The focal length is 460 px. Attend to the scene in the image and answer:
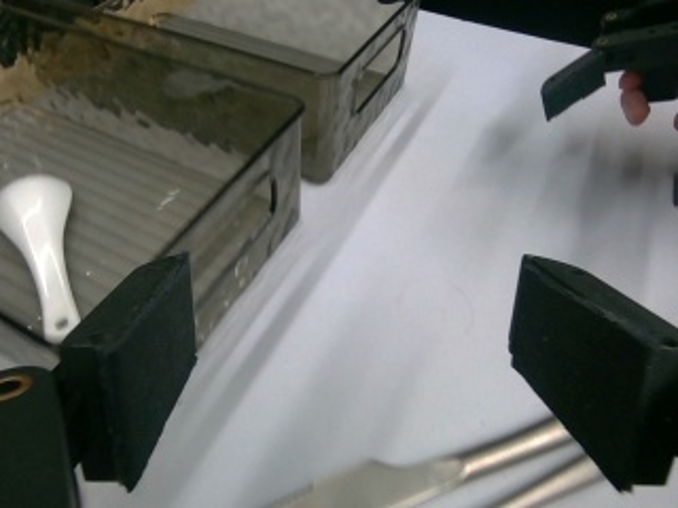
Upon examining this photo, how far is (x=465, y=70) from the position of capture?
39.7 centimetres

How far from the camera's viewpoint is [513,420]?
210 millimetres

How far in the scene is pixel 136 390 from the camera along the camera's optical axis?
0.071m

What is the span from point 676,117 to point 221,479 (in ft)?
1.057

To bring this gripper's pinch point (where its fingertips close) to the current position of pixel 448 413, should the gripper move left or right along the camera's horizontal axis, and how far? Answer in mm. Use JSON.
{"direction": "right", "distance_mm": 45}

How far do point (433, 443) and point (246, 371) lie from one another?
0.089 metres

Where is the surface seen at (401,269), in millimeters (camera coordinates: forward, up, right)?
(258, -9, 34)

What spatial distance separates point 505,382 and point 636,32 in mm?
208

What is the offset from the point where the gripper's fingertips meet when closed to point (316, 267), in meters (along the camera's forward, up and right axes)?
(0.140, 0.000, -0.016)

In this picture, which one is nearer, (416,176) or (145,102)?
(145,102)

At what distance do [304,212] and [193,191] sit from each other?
0.071 m

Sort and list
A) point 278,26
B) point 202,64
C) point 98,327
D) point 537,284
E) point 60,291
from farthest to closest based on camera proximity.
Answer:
point 278,26 → point 202,64 → point 60,291 → point 537,284 → point 98,327

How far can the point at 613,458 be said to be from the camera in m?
0.074

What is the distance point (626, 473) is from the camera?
2.84 inches

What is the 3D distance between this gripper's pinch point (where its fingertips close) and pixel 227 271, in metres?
0.111

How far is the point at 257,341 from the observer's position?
0.729ft

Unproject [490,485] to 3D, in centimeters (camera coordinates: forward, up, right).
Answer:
(19.0, -9.5, 6.2)

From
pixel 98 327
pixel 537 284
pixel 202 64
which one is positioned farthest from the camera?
pixel 202 64

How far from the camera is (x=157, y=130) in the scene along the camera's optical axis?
0.286 metres

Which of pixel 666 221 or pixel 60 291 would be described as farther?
pixel 666 221

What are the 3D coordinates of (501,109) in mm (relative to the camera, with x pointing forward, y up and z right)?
(365, 113, 125)

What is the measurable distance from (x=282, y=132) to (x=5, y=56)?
24.6 centimetres

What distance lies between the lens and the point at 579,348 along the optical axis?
0.080 m

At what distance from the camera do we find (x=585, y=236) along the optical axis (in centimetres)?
28.6

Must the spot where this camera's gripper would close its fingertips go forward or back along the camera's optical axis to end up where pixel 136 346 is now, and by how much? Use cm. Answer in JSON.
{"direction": "back", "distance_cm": 4.4}

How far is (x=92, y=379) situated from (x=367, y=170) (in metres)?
0.261
